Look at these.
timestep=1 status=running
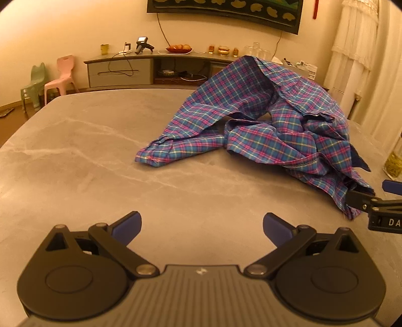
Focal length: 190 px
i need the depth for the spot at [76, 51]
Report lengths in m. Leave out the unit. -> 1.344
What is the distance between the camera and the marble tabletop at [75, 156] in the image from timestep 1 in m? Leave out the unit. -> 0.291
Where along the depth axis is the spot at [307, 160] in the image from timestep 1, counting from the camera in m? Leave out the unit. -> 0.246
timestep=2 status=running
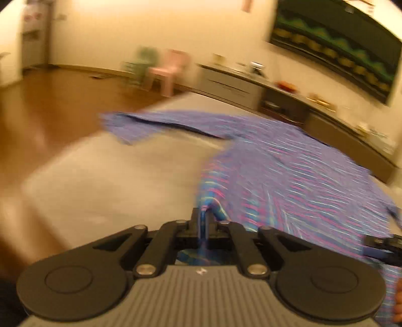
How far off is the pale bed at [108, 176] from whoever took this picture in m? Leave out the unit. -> 0.339
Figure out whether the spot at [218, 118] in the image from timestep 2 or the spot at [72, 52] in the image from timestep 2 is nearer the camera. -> spot at [218, 118] in the image from timestep 2
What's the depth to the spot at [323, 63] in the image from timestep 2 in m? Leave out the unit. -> 1.264
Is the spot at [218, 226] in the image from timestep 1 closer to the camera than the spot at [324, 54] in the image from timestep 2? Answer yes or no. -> yes
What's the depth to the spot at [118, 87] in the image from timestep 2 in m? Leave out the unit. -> 2.246
